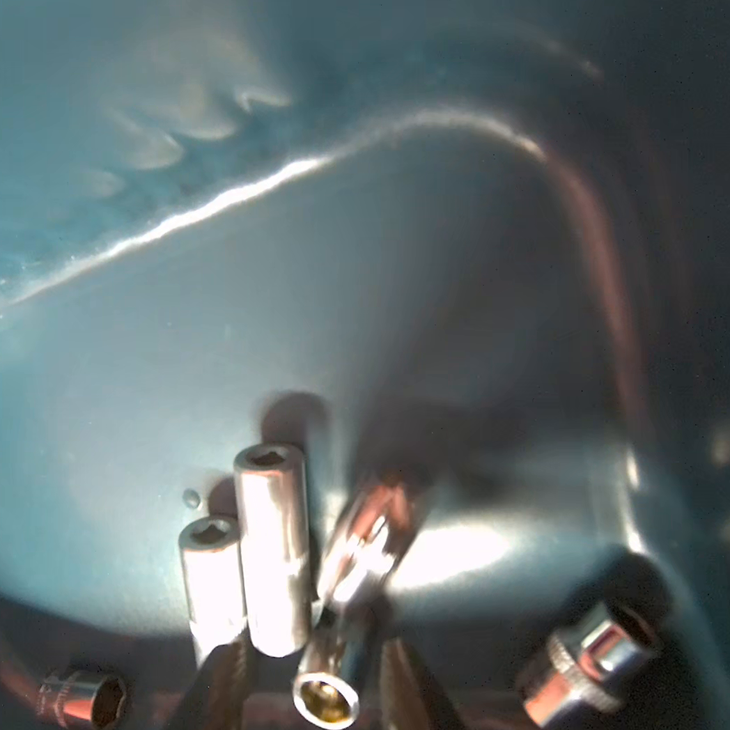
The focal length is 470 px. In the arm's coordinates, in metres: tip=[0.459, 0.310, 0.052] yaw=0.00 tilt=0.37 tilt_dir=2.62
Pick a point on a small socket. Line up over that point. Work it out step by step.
Small socket: pixel (326, 693)
Where the gripper would land: (335, 604)
Gap right in the picture ≈ 0.001 m
Gap up in the picture ≈ -0.016 m
Picture right, in the arm's axes = (cos(yaw), sin(yaw)) = (cos(0.00), sin(0.00)) = (1.000, 0.000)
Picture up, in the arm's axes = (-sin(yaw), cos(yaw)) = (0.000, 1.000)
Move = gap right * picture right + gap up * picture up = 0.001 * (1.000, 0.000) + (-0.016) * (0.000, 1.000) = (0.001, -0.016) m
Goal = tip + move = (0.459, 0.310) + (0.001, -0.016) = (0.460, 0.294) m
Length of the move = sqrt(0.001^2 + (-0.016)^2) = 0.016 m
Lined up before moving (within 0.02 m)? 0.016 < 0.02, so yes
